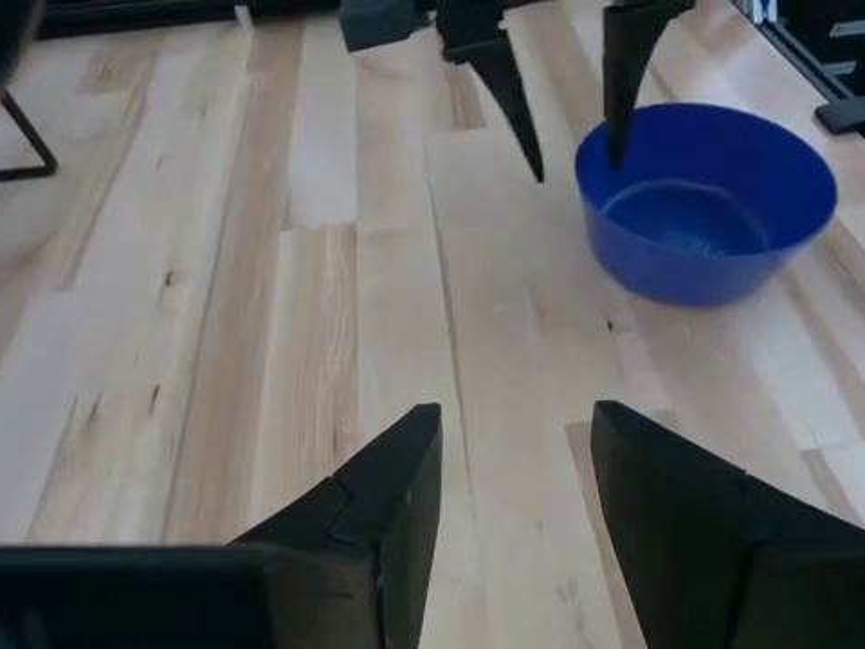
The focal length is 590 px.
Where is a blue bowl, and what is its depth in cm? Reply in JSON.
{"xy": [719, 197], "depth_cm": 32.6}
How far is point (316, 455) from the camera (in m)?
0.25
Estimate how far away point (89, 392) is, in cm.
27.5
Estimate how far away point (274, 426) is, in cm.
25.9
